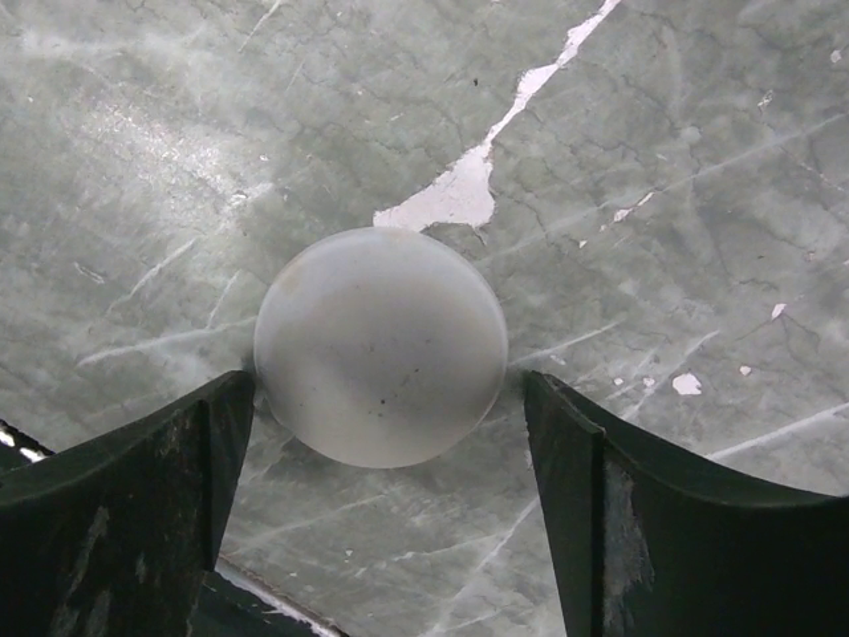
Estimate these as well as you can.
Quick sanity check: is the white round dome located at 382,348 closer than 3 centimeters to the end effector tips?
yep
